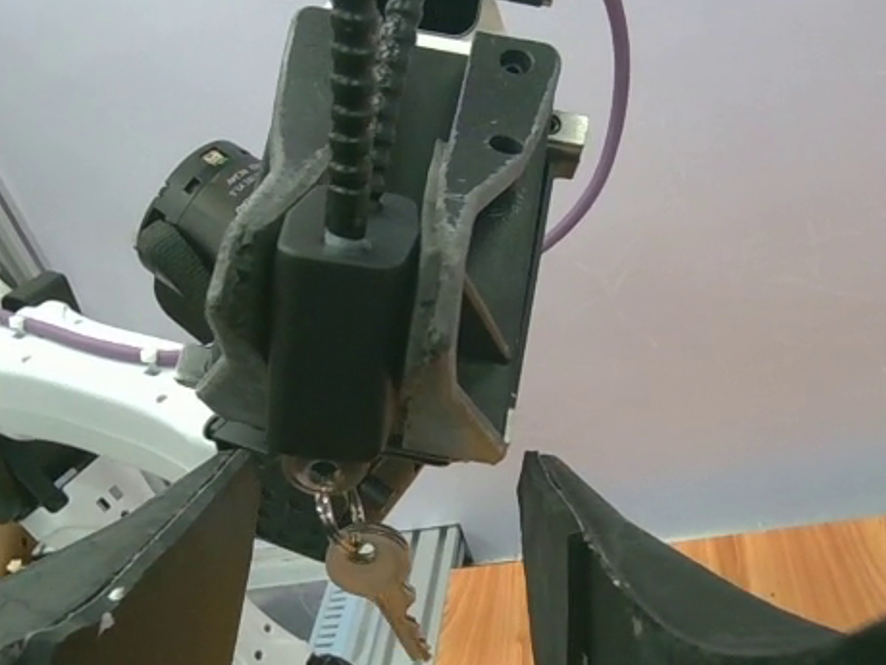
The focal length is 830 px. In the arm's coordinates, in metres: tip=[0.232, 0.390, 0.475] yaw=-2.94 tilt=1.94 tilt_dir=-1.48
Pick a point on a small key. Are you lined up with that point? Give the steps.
Small key: at (370, 567)
Where the gripper would land, going straight down: (378, 471)
Error right in the picture ≈ -0.005 m
Error up in the picture ≈ -0.009 m
Picture right, in the arm's axes = (cos(yaw), sin(yaw)) = (cos(-2.94), sin(-2.94)) = (-0.980, -0.200)
Picture up, in the arm's axes = (-sin(yaw), cos(yaw)) = (0.200, -0.980)
Move = error right × picture right + error up × picture up = -0.005 × (-0.980, -0.200) + (-0.009) × (0.200, -0.980) = (0.003, 0.010) m
New position = tip + move = (0.232, 0.390) + (0.003, 0.010) = (0.235, 0.400) m
Length of the move = √(0.003² + 0.010²) = 0.010 m
Lined up (within 0.02 m)? 0.010 < 0.02, so yes
